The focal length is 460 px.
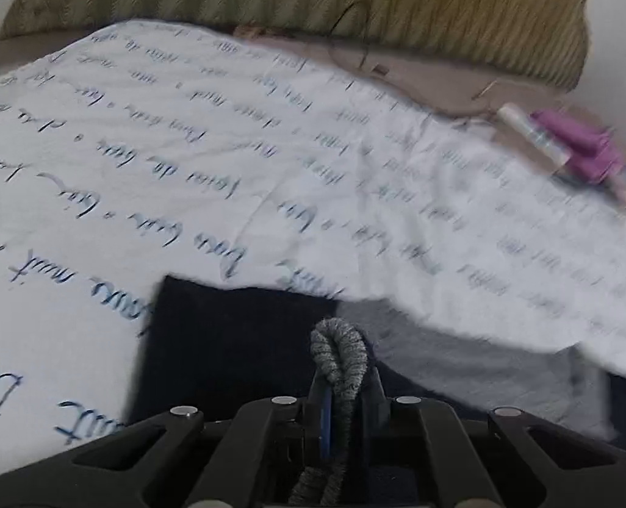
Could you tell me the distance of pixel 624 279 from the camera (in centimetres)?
39.4

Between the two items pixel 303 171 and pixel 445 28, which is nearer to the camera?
pixel 303 171

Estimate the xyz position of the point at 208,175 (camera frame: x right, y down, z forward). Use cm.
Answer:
(-7.0, -5.3, 29.7)

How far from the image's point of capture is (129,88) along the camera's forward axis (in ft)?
1.17

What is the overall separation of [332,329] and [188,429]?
5.3 centimetres

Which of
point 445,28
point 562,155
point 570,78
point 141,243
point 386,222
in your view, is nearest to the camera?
point 141,243

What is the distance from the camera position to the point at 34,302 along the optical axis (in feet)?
0.60

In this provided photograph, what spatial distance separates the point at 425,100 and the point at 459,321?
0.59 meters

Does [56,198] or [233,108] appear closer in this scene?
[56,198]

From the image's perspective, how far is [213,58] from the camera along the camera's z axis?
1.482ft

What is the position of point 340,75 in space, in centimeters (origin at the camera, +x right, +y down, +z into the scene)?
(3.1, -21.4, 51.7)

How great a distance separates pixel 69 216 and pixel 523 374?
27.8 cm

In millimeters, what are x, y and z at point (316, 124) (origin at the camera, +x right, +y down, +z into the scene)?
(3, -117, 402)

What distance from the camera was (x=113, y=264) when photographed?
0.22 metres

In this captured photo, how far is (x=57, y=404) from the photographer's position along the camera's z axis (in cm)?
15.3

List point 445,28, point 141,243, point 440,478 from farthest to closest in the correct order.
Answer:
1. point 445,28
2. point 141,243
3. point 440,478

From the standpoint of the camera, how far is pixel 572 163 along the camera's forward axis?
79.5 centimetres

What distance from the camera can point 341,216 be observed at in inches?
12.19

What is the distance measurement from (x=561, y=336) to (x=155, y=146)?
0.32 meters

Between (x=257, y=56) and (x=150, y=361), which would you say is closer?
(x=150, y=361)

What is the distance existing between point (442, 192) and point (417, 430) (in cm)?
32.3

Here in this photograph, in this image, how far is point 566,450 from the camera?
0.07 m

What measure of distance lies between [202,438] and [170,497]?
1.9 cm
